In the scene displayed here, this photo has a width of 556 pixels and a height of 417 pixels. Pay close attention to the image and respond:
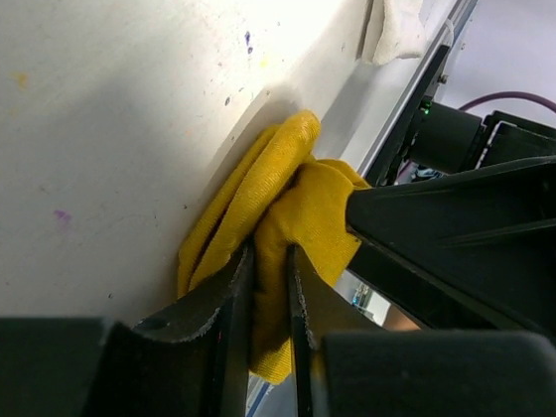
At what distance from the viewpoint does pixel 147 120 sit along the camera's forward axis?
81 millimetres

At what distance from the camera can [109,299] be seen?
0.312ft

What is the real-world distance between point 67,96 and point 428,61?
15.32 inches

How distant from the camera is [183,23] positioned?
0.258 feet

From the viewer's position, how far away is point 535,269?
0.134 metres

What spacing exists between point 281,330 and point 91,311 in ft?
0.218

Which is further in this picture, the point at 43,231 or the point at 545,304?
the point at 545,304

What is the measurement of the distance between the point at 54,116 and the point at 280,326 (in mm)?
100

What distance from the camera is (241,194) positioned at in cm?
12.2

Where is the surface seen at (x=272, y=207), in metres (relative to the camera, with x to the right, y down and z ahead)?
(-0.002, -0.001, 0.140)

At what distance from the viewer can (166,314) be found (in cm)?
8.0

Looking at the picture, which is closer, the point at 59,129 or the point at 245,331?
the point at 59,129

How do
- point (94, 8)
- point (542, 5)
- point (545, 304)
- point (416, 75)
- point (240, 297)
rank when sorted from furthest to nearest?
point (542, 5)
point (416, 75)
point (545, 304)
point (240, 297)
point (94, 8)

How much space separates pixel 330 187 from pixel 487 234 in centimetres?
5.9

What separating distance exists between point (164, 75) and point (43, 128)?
0.027 m

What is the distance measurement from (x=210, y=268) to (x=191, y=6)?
0.073 meters

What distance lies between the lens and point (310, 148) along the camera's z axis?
0.142 m

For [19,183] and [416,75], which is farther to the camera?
[416,75]

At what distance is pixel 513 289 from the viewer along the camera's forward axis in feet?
0.432

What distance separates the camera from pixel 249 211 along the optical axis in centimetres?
12.4

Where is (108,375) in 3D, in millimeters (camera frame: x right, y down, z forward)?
(-16, 15, 36)

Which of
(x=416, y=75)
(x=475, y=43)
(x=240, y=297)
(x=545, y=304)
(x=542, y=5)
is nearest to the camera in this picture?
(x=240, y=297)

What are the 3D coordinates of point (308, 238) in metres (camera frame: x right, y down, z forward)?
(0.011, 0.011, 0.143)
